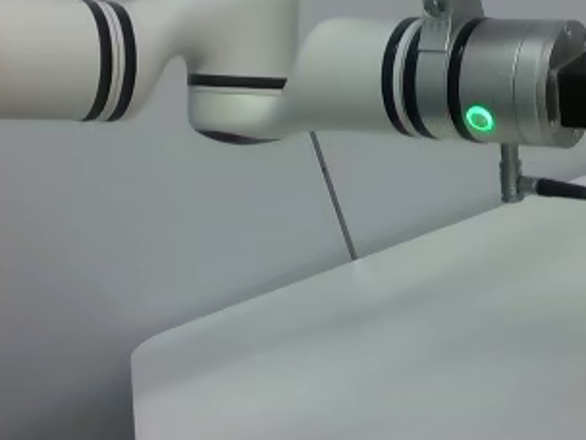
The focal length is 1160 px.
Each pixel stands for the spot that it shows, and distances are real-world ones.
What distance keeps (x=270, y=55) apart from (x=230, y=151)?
271mm

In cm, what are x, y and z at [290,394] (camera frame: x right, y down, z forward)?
(-0.2, 11.2, 75.5)

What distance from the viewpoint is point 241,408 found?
0.759 m

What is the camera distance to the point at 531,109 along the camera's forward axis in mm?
532

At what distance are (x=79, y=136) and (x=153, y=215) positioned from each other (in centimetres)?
8.1

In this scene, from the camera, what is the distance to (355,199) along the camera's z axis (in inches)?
36.73

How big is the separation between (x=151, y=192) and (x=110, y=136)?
0.053m

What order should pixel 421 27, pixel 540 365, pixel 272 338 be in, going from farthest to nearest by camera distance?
pixel 272 338, pixel 540 365, pixel 421 27

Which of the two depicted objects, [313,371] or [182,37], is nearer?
[182,37]

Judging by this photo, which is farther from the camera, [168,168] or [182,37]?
[168,168]

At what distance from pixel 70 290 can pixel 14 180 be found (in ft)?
0.311

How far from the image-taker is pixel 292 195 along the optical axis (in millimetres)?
923

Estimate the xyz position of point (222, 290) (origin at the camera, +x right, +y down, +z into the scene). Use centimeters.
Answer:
(-5.5, 5.6, 93.5)

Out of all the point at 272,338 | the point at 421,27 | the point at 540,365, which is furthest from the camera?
the point at 272,338

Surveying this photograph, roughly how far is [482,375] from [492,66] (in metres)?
0.227

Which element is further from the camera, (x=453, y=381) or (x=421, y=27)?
(x=453, y=381)

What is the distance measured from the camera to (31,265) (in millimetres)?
903

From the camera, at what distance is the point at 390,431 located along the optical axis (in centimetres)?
67.1

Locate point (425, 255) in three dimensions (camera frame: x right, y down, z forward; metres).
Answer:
(0.103, 0.028, 0.903)

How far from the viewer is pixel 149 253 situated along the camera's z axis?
0.915 meters

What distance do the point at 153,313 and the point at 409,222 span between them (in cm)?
21.6

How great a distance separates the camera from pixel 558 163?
95.2 cm

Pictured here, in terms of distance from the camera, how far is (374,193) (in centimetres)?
93.4
